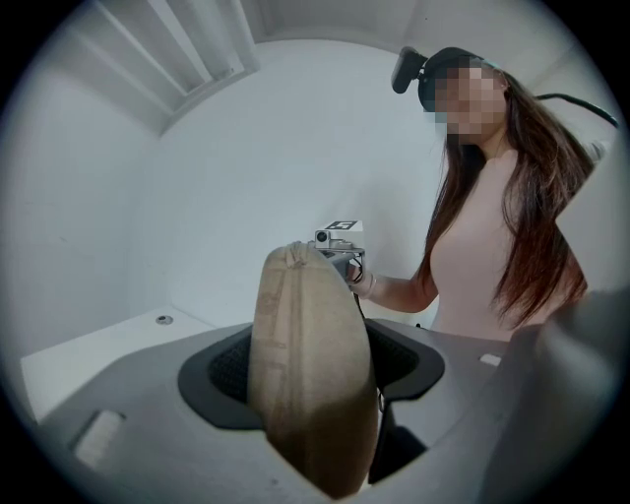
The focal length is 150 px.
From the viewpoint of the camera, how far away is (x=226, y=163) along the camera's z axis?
495 mm

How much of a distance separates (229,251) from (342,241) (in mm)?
408

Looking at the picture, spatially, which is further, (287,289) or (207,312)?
(207,312)

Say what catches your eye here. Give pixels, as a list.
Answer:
- glasses case (310, 363)

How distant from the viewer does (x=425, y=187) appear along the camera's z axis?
47.0 centimetres

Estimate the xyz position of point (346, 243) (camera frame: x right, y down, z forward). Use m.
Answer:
(0.059, -0.011, 0.266)

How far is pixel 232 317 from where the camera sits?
45.4cm

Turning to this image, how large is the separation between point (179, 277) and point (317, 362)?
70.4cm

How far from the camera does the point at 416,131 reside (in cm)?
48.0

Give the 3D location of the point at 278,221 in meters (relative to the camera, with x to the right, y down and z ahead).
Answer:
(-0.119, -0.091, 0.472)

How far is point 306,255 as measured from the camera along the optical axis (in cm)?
10.2

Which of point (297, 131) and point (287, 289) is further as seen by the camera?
point (297, 131)

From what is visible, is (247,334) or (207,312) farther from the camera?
(207,312)

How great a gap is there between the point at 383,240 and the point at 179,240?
796mm

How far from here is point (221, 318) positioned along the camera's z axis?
456 millimetres

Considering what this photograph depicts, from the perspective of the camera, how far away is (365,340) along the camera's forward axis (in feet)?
0.277

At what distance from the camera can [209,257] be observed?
486 mm

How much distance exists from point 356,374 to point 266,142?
0.682 metres
